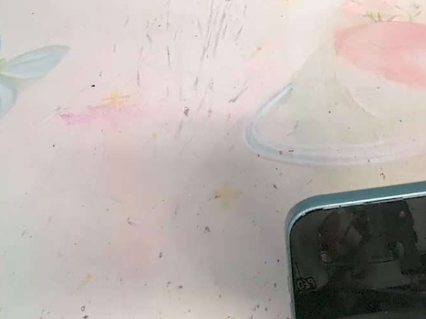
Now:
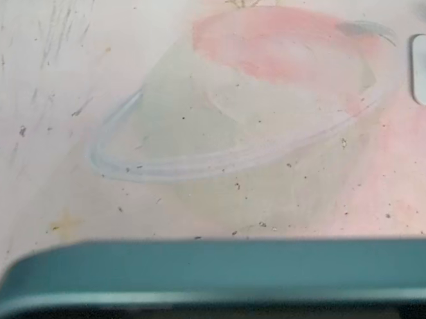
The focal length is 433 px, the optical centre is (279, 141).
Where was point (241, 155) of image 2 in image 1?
[385, 149]
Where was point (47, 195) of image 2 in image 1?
[210, 167]
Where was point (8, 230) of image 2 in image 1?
[176, 193]
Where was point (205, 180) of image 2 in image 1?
[353, 167]
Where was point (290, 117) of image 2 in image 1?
out of view
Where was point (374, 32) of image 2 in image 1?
out of view
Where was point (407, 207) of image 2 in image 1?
out of view
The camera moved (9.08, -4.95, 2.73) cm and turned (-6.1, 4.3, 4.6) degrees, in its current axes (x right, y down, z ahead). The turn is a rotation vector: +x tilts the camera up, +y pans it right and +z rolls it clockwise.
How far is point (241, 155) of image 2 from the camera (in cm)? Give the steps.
Same point in image 1: (385, 149)
Lens distortion: small
Corrected for the turn = (385, 149) rotated by (6.1, -4.3, -4.6) degrees = (350, 96)
Shift in x = 350 - 241 = 109 px
Pixels from centre = 350 - 279 = 71 px
Depth = (focal length · move right - pixels from centre · move ahead) / shift = (433 · 9.08 - 71 · 2.73) / 109 = (3931.64 - 193.83) / 109 = 3737.81 / 109 = 34.3 cm
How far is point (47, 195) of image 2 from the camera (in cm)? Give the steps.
Same point in image 1: (210, 167)
Lens distortion: small, but non-square pixels can throw off triangulation
Depth by eye ≈ 32.7 cm
